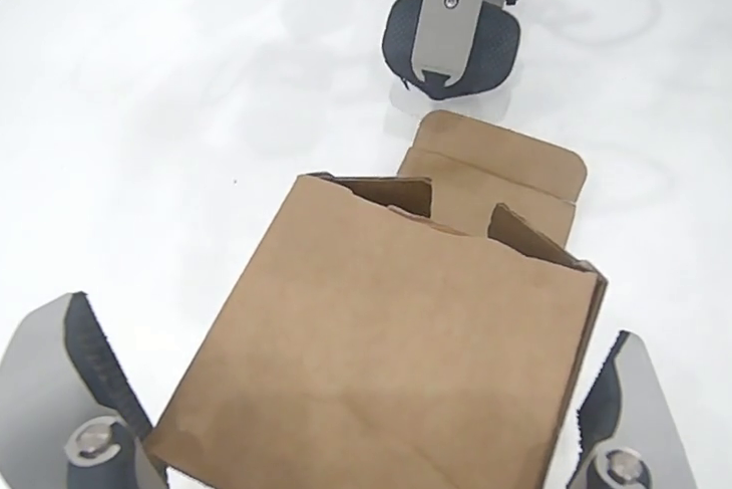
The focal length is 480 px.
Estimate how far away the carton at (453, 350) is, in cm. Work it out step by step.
Physical span ≈ 7.9 cm
Opposite edges: (255, 250), (568, 409)
Apparent span = √((568 − 255)² + (409 − 250)²) = 351 px
Distance from the camera = focal length × physical span / apparent span = 480 × 7.9 / 351 = 10.8 cm
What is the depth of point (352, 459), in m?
0.095
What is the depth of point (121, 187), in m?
0.231
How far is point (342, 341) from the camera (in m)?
0.106
